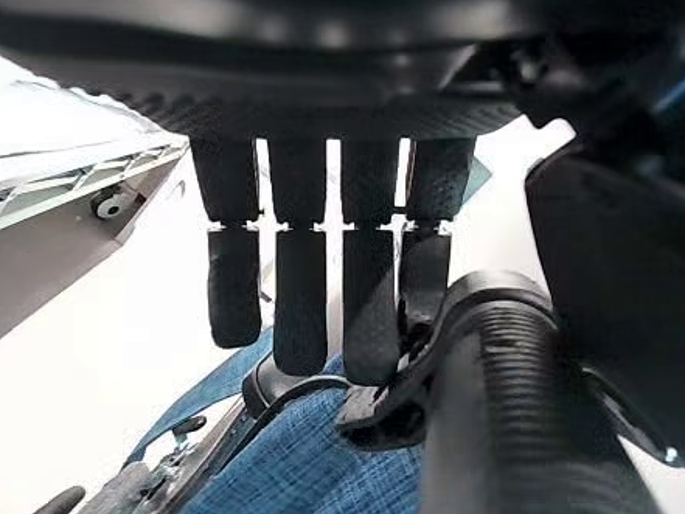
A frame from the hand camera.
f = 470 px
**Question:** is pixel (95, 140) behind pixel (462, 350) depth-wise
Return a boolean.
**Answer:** true

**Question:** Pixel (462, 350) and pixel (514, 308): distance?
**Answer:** 1.3 cm

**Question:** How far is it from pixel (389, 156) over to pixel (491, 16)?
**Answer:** 4.7 cm

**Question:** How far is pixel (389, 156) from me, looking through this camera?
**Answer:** 10.0 cm

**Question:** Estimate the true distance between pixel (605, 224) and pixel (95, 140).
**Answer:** 55.5 cm

